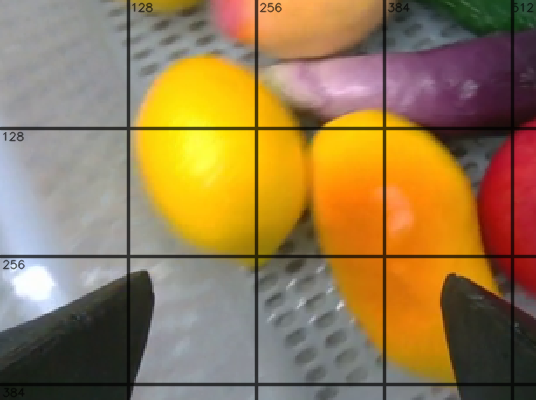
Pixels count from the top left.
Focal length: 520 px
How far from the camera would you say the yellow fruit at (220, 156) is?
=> 18.8 centimetres.
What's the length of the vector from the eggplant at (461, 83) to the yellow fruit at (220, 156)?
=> 10.2 centimetres.
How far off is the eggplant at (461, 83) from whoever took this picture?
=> 21.1 centimetres.
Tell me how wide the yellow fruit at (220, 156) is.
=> 7.9 centimetres.
